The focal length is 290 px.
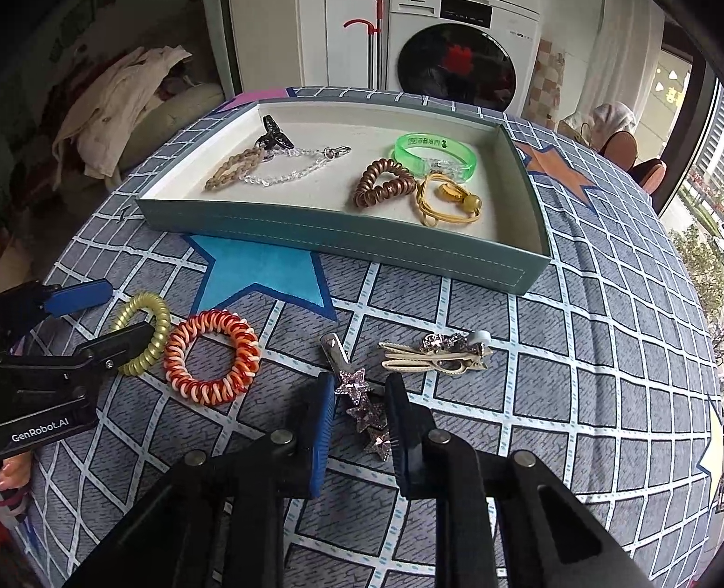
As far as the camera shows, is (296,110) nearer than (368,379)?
No

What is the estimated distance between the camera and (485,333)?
127mm

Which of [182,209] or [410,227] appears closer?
[410,227]

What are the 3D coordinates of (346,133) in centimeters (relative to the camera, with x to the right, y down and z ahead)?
(-1.6, -17.0, 27.0)

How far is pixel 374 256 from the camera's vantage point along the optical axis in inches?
6.48

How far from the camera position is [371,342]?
0.140 metres

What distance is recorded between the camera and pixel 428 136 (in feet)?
0.814

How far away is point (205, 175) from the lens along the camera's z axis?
9.26 inches

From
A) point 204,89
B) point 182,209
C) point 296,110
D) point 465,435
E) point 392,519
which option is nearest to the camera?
point 392,519

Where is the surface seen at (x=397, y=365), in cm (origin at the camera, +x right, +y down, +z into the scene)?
(1.6, 3.3, 12.8)

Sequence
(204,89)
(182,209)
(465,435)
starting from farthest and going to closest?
1. (204,89)
2. (182,209)
3. (465,435)

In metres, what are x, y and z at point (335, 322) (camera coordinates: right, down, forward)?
(-0.013, 0.014, 0.147)

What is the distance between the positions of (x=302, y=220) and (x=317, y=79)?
1.161m

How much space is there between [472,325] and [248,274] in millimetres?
133

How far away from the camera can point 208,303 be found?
153 mm

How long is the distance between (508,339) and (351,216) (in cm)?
10.6

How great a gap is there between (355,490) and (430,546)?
4.3cm

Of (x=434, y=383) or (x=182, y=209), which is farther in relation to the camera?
(x=182, y=209)

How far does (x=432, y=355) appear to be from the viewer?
5.16 inches

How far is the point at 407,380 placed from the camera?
0.129 metres

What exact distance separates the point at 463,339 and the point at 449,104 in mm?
410

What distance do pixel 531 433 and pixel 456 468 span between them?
0.084m

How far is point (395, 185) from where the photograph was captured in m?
0.173
